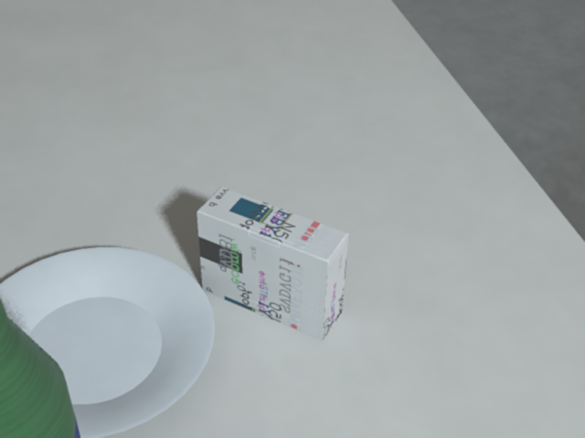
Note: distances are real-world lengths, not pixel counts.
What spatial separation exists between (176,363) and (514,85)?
158.5cm

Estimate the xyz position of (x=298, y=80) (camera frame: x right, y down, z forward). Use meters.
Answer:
(0.005, -0.124, 0.765)

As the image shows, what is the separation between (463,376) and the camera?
522 mm

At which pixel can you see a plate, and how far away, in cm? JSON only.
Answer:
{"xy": [114, 330], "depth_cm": 53.9}

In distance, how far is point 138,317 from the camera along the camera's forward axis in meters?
0.548

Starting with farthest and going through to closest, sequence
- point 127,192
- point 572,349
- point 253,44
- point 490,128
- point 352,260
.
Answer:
point 253,44 > point 490,128 > point 127,192 > point 352,260 > point 572,349

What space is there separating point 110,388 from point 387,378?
16.6 centimetres

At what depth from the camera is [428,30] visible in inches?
83.25

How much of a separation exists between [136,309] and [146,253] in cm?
4.1

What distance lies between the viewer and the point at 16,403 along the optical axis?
0.313 metres

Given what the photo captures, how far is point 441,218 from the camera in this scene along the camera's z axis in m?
0.630

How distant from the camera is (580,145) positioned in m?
1.772

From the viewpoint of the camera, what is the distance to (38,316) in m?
0.545

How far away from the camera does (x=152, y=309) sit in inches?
21.69

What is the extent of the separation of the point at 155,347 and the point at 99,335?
1.48 inches

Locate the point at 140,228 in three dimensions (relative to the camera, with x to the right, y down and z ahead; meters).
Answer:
(-0.109, 0.007, 0.616)

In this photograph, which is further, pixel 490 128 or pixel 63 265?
pixel 490 128

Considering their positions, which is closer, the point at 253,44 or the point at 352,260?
the point at 352,260
